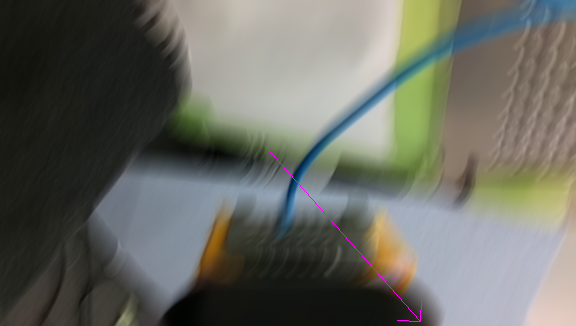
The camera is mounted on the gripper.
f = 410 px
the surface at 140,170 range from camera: 52.8 cm
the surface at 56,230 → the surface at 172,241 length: 25.1 cm
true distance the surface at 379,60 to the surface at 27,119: 31.5 cm
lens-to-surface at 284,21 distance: 36.0 cm
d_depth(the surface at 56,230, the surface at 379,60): 5.1 cm
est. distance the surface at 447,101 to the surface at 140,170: 37.8 cm
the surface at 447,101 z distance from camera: 34.1 cm
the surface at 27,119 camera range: 36.9 cm
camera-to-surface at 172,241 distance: 63.2 cm
